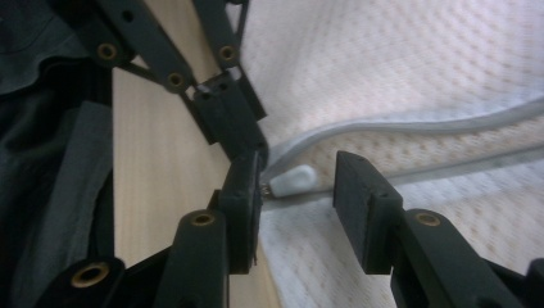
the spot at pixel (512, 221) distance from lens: 10.7 centimetres
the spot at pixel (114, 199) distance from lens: 14.6 centimetres
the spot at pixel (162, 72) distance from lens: 9.4 centimetres
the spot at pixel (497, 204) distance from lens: 10.9 centimetres
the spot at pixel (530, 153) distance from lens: 11.0 centimetres
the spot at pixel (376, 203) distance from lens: 6.7 centimetres
